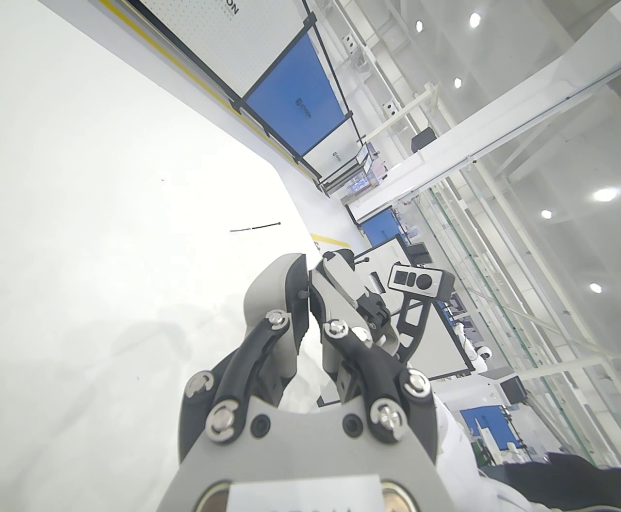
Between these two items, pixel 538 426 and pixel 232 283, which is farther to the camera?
pixel 538 426

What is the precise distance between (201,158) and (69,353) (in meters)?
0.337

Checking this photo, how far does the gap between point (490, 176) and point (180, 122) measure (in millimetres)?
5121

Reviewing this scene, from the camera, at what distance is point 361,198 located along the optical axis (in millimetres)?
3698

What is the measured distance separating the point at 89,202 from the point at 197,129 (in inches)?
11.14

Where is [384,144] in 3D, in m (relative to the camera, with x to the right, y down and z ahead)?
(1.624, -2.542, 4.481)

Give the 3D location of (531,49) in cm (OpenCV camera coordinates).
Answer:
(265.2, -256.6, 233.3)

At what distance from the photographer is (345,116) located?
2.515m

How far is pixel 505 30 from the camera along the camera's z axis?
8.119ft

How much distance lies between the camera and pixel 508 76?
276.4cm

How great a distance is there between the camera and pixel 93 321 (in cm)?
16.6

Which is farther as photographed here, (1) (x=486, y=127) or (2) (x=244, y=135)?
(1) (x=486, y=127)

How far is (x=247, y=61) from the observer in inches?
65.43

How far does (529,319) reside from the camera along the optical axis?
3877mm

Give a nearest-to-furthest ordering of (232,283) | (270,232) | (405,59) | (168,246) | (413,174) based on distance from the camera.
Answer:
1. (168,246)
2. (232,283)
3. (270,232)
4. (413,174)
5. (405,59)

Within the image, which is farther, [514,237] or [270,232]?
[514,237]

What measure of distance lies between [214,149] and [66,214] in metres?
0.306

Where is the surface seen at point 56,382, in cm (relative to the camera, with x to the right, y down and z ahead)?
(-16.0, 7.3, 13.4)

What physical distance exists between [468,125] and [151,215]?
3761mm

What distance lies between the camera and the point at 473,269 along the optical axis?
4439 millimetres

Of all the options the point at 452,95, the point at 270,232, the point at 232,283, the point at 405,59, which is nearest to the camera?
the point at 232,283

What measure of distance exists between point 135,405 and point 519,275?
18.819ft

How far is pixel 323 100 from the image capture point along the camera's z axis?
2.221m
